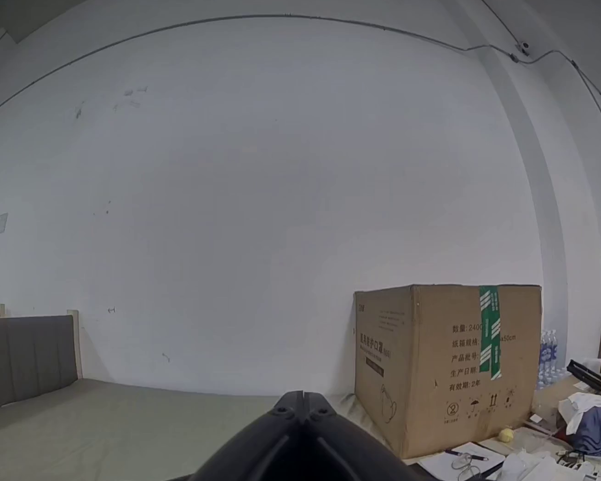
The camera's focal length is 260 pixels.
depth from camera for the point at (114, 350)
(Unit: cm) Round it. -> About 106 cm.
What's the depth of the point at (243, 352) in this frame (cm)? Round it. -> I'd say 112 cm.
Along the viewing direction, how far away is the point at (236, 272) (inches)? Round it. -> Around 47 in.
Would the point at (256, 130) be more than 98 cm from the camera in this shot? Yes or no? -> Yes
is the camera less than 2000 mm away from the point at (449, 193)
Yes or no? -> Yes
